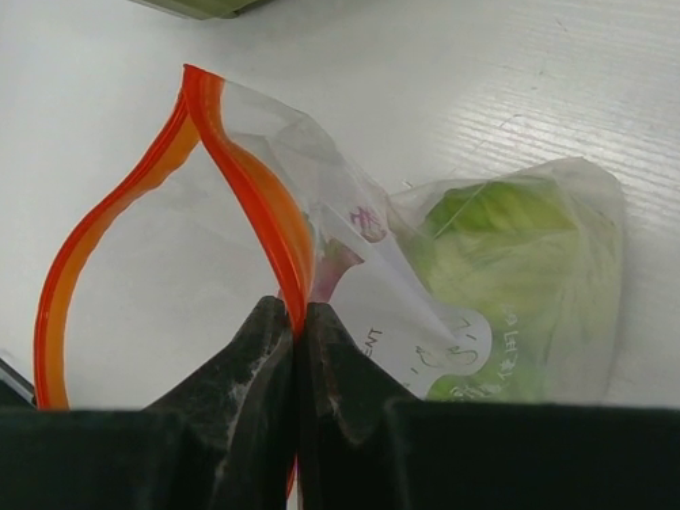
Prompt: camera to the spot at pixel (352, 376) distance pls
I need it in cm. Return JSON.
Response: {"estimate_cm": 9.3}

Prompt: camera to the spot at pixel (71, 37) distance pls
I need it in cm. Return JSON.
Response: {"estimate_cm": 51.3}

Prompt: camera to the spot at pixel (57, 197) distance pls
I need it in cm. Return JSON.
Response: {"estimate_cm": 52.8}

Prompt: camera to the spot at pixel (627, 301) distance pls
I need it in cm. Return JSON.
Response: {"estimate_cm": 31.3}

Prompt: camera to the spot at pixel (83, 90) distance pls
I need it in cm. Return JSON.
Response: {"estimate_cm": 50.8}

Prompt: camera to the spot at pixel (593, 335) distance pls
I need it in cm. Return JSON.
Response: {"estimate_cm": 30.3}

